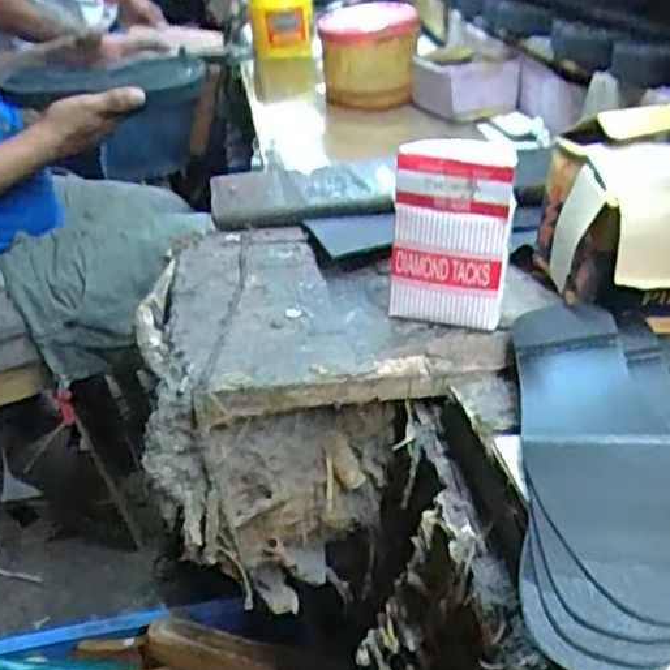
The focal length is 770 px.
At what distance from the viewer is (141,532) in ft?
4.039

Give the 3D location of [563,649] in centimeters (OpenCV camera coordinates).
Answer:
(8.9, 12.2, 29.9)

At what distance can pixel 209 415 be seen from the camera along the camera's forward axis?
1.508 ft

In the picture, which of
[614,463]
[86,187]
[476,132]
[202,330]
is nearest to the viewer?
[614,463]

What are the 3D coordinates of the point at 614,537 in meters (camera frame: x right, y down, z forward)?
(0.122, 0.088, 0.336)

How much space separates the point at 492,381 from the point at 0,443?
1282mm

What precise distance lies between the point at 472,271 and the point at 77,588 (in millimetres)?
951

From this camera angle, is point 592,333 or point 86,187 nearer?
point 592,333

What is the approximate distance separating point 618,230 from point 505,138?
0.412m

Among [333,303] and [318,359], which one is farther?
[333,303]

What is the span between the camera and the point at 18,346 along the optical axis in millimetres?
954

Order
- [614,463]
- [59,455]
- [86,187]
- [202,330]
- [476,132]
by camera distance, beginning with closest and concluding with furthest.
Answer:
[614,463] < [202,330] < [476,132] < [86,187] < [59,455]

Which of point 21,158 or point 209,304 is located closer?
point 209,304

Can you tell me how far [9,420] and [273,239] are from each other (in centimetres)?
103.5

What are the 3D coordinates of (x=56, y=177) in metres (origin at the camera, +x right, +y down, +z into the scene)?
(-0.437, -0.247, 1.201)

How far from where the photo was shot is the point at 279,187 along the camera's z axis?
0.682 metres

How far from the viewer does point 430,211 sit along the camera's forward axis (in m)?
0.481

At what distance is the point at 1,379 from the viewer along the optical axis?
98.9 centimetres

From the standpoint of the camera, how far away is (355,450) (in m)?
0.518

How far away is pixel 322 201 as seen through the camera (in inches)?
26.14

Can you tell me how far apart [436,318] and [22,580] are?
981 millimetres

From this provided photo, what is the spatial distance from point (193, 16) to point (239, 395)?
2051mm

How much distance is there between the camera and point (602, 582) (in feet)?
1.037
